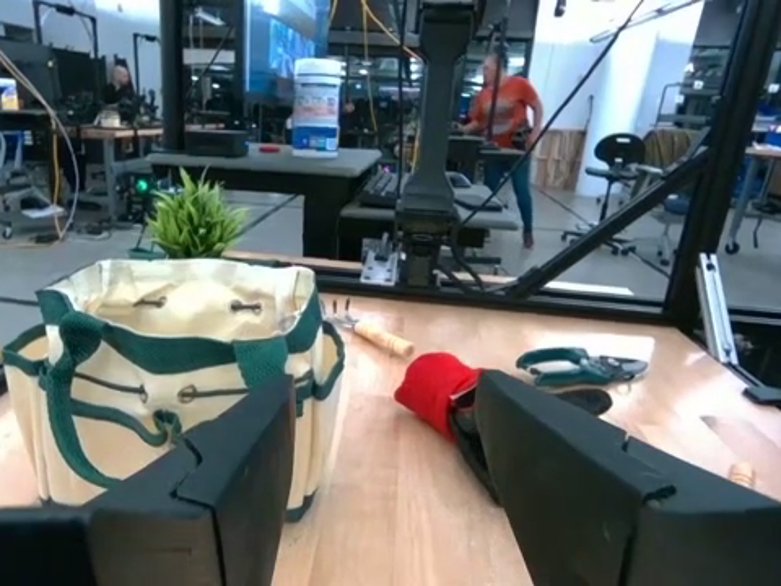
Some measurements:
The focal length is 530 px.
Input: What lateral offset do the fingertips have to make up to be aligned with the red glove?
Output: Right: 3.0 inches
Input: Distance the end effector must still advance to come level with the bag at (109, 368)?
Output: 5.4 inches
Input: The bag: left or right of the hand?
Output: Left
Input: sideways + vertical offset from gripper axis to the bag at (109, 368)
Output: Left: 4.8 inches; down: 2.6 inches
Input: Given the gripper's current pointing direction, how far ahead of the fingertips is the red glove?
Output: 11.5 inches
